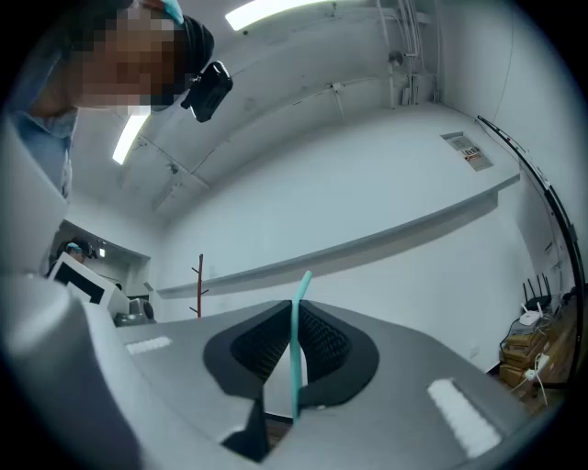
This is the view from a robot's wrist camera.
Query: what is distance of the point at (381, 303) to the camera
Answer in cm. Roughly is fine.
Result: 78 centimetres, roughly.
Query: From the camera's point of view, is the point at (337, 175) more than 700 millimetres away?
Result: Yes.
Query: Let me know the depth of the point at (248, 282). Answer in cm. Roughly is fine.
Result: 129 centimetres from the camera.
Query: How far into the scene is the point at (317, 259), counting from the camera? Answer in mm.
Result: About 1102 millimetres from the camera.
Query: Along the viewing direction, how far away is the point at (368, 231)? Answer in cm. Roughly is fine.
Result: Maybe 86 centimetres.
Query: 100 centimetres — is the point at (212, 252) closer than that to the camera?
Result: No.
